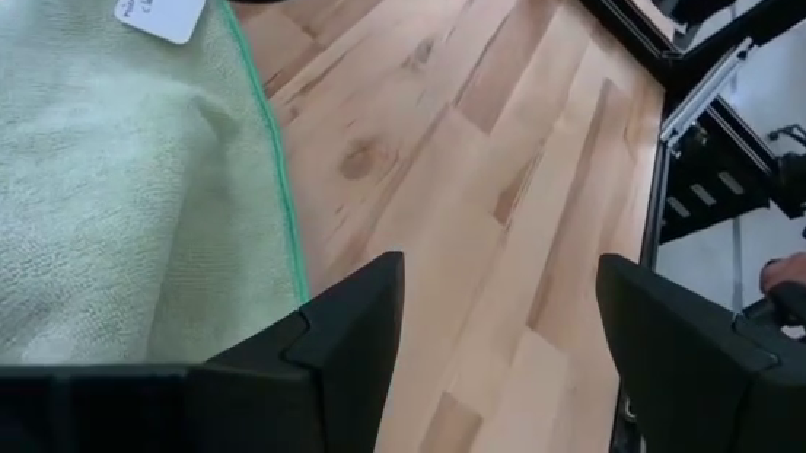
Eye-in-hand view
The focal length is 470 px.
[request] Would a small leftward step of the gripper, as seen by the wrist camera, shrink its side-to-side gap to the white label @ (161, 3)?
[reply] yes
[request] If every pixel's x were replaced by width minus x, which side would the light green towel @ (150, 270) land on, left or right?
[reply] right
[request] If the camera had to face the light green towel @ (150, 270) squarely, which way would it rotate, left or right?
[reply] left
[request] Which side of the white label @ (161, 3) would you tap to send it away from the middle of the picture, right or left?
[reply] right
